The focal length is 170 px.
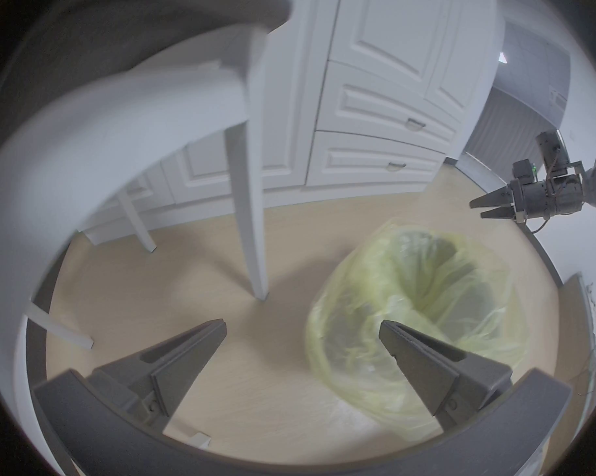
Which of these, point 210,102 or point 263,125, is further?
point 263,125

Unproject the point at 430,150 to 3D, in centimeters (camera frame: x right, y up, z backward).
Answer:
(61.2, 40.8, -60.0)

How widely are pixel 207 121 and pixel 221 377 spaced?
386 millimetres

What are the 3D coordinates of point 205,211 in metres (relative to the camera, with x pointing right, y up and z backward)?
(-0.291, 0.084, -0.494)

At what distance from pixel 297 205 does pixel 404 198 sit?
0.56m

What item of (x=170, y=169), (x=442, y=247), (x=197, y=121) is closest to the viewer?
(x=197, y=121)

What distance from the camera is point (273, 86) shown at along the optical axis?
296 mm

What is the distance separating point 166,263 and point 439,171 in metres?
2.08

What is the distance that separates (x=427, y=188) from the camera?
3.006 ft

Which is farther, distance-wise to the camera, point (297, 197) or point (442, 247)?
point (297, 197)

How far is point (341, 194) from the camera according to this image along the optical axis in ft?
2.12

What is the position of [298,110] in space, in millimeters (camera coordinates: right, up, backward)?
(0, 314, -357)

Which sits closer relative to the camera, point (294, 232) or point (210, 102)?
point (210, 102)

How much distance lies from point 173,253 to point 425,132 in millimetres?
990

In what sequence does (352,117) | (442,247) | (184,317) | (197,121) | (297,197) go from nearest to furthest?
(197,121), (442,247), (184,317), (352,117), (297,197)

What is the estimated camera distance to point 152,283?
1.144ft

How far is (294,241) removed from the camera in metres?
0.50

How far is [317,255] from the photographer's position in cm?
47.3

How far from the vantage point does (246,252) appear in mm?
239

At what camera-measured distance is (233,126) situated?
0.375 feet

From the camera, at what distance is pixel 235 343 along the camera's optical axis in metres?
0.30

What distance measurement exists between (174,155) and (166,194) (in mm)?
119

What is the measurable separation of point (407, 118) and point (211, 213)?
73.7cm
